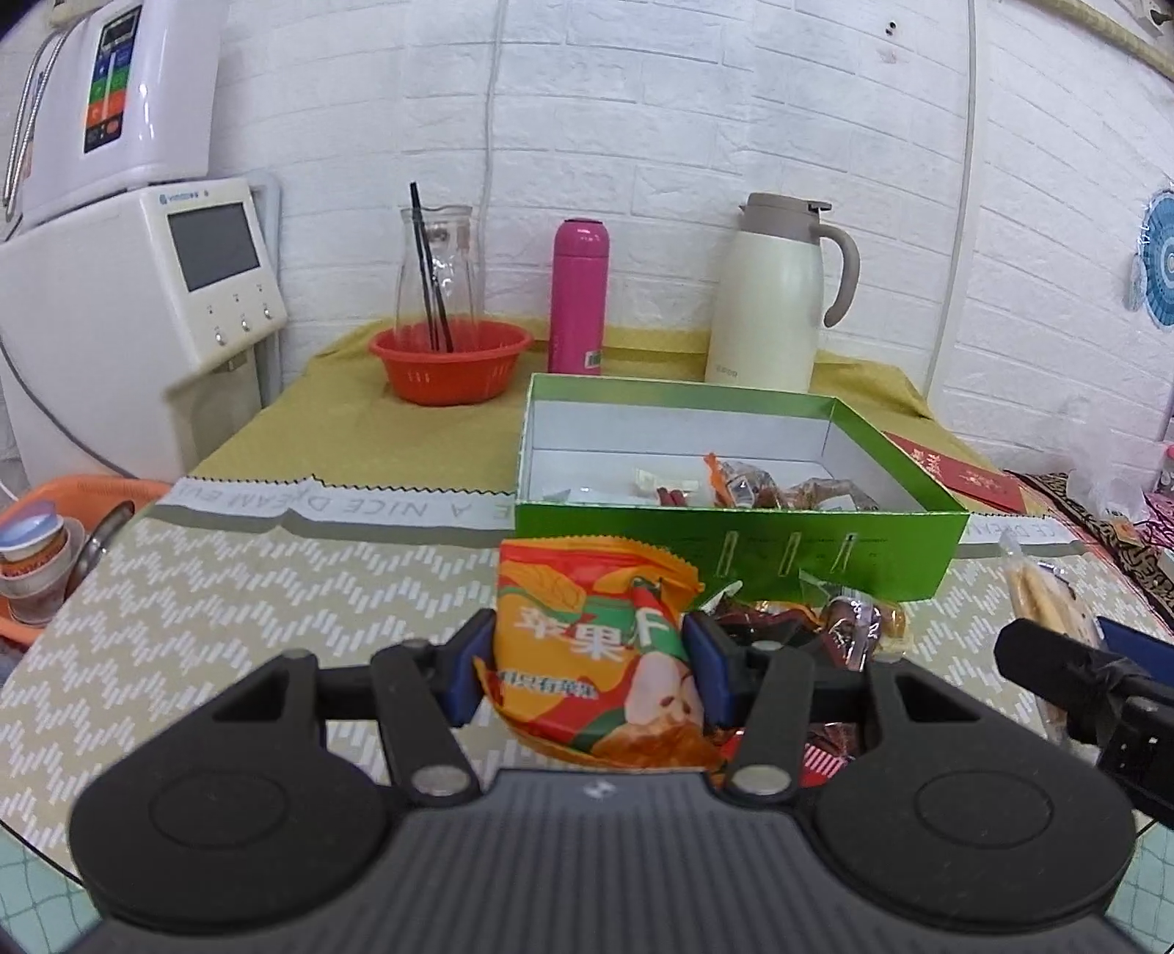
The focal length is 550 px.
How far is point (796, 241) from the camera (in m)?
0.53
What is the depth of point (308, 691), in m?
0.07
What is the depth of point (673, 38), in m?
0.50
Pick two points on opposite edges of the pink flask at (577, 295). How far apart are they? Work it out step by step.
Physical size ≈ 6.0 cm
Endpoints: (551, 294), (605, 298)
Apparent size = √((605 - 551)² + (298 - 294)²) = 54 px
